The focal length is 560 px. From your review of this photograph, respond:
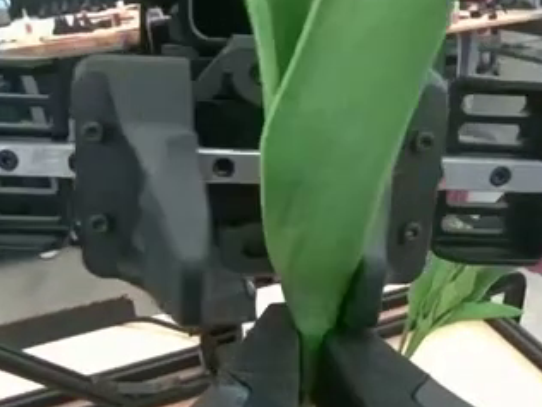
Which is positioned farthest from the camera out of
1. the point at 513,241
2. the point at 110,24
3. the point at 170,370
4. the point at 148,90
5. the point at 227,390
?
the point at 110,24

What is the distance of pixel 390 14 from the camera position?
0.072 meters

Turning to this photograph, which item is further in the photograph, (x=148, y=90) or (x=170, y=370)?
(x=170, y=370)

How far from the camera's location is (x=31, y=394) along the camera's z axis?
26.72 inches

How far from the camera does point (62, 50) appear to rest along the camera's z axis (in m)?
2.421

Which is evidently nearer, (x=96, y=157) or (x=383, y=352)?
(x=383, y=352)

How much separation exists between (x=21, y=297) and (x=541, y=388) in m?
2.223

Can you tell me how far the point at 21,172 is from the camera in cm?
15.7

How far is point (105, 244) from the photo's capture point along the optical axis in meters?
0.146

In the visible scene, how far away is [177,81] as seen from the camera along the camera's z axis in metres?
0.133

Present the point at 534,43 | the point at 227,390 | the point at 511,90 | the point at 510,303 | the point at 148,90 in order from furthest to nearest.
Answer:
1. the point at 534,43
2. the point at 510,303
3. the point at 511,90
4. the point at 148,90
5. the point at 227,390

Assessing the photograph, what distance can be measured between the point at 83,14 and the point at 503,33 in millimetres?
3050

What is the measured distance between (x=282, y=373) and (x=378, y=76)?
0.042 m

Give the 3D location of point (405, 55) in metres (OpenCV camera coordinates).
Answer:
(0.018, -0.019, 0.074)

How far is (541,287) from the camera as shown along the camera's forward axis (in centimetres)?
224.0

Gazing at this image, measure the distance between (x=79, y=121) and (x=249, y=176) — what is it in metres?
0.047

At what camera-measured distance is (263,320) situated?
0.094 meters

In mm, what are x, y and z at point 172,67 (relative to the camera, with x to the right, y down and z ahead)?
(-24, -33, 134)

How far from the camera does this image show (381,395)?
68mm

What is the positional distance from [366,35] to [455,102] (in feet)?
0.316

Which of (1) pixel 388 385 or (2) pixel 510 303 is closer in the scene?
(1) pixel 388 385

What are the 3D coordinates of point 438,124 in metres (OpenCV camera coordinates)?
(0.043, -0.020, 0.145)

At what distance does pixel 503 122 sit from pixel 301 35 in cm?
11.3
